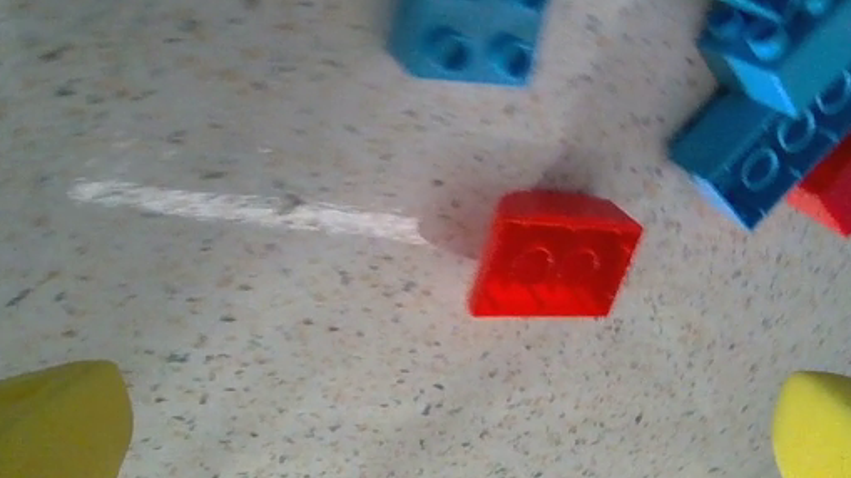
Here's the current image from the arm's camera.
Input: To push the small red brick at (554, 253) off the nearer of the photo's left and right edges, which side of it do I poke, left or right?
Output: left
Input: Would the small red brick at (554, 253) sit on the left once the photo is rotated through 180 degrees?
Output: yes
